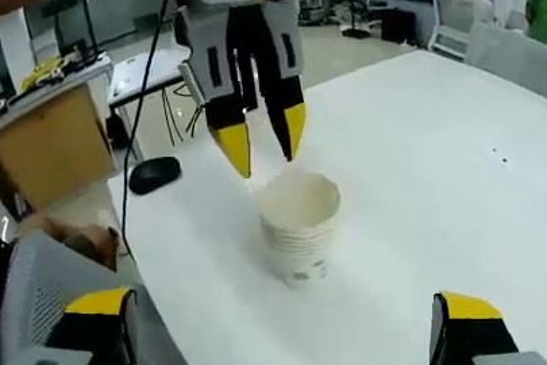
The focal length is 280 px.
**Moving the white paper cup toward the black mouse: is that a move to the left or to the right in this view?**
left

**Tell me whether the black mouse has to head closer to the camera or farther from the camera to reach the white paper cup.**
closer

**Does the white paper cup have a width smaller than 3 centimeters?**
no

